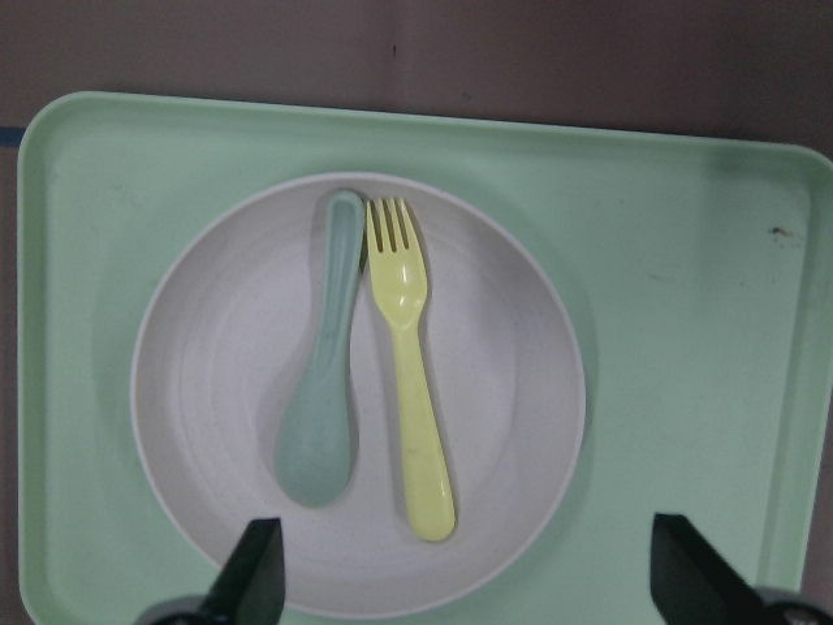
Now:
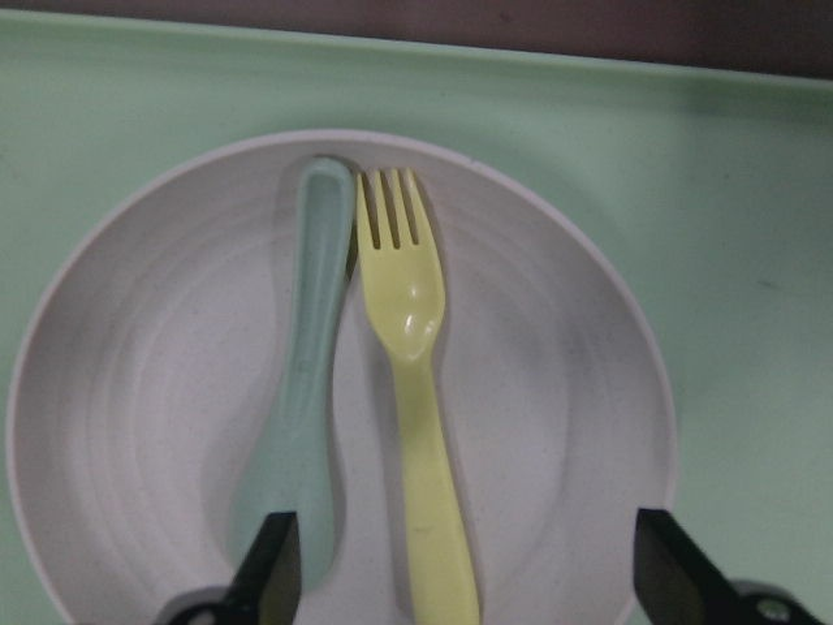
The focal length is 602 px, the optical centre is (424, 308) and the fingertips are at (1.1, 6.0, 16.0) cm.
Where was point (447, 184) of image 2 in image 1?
[427, 207]
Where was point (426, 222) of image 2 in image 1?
[413, 233]
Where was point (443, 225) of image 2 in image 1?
[426, 236]
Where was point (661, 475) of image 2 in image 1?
[578, 411]
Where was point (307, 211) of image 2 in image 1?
[333, 226]
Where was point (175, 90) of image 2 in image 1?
[246, 147]
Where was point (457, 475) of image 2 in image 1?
[437, 413]
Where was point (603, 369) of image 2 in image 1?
[537, 335]
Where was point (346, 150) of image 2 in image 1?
[359, 185]
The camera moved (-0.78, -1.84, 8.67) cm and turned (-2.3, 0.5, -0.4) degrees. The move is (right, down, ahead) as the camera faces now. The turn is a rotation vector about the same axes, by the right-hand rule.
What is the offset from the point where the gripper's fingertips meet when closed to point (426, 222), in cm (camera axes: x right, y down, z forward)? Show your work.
Same point in image 1: (413, 233)
Lens distortion: small
Corrected for the turn = (413, 233) rotated by (2.3, -0.5, 0.4) degrees = (408, 208)
Parallax in x = 408 - 426 = -18 px
Pixels from centre = 408 - 424 = -16 px
Depth = (focal length * move right - pixels from centre * move ahead) / parallax = (602 * (-0.78) - (-16) * 8.67) / (-18) = (-469.56 - (-138.72)) / (-18) = -330.84 / (-18) = 18.4 cm
Right of the camera = (x - centre x) * depth / focal length = (426 - 424) * 18.4 / 602 = 0.1 cm
Down from the camera = (y - centre y) * depth / focal length = (222 - 308) * 18.4 / 602 = -2.6 cm
Offset = (right, down, depth) - fingertips = (0.1, -2.6, 18.4) - (1.1, 6.0, 16.0) = (-1.0, -8.6, 2.4) cm
Is that point where the fingertips would close? no
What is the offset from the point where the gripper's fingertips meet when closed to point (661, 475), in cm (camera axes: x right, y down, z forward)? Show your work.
Same point in image 1: (578, 411)
Lens distortion: small
Corrected for the turn = (578, 411) rotated by (2.3, -0.5, 0.4) degrees = (571, 387)
Parallax in x = 571 - 661 = -90 px
Pixels from centre = 571 - 424 = 147 px
Depth = (focal length * move right - pixels from centre * move ahead) / parallax = (602 * (-0.78) - 147 * 8.67) / (-90) = (-469.56 - 1274.49) / (-90) = -1744.05 / (-90) = 19.4 cm
Right of the camera = (x - centre x) * depth / focal length = (661 - 424) * 19.4 / 602 = 7.6 cm
Down from the camera = (y - centre y) * depth / focal length = (475 - 308) * 19.4 / 602 = 5.4 cm
Offset = (right, down, depth) - fingertips = (7.6, 5.4, 19.4) - (1.1, 6.0, 16.0) = (6.5, -0.6, 3.4) cm
Is that point where the fingertips would close? no
